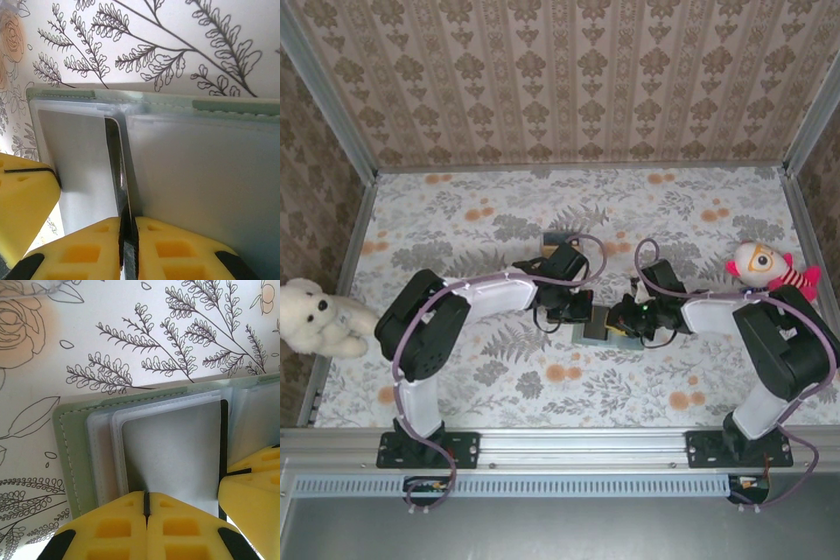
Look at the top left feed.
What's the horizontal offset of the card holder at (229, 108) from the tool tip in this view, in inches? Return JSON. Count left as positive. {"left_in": -0.9}
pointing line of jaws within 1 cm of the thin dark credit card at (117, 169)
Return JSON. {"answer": false}
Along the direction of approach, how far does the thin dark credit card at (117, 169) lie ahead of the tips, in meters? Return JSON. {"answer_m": 0.008}
